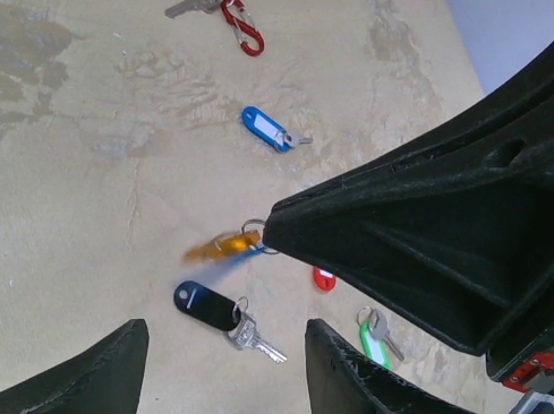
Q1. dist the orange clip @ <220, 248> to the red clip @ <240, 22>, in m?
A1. Just about 0.189 meters.

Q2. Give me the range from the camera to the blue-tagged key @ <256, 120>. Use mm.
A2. Close to 344 millimeters.

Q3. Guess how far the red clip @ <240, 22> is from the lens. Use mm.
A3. Somewhere near 353 millimeters.

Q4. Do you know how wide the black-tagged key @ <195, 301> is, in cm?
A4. Somewhere near 2.1 centimeters.

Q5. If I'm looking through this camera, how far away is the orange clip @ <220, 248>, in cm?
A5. I'd estimate 30.8 centimeters.

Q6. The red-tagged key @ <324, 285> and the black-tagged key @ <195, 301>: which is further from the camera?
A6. The red-tagged key, it's more distant.

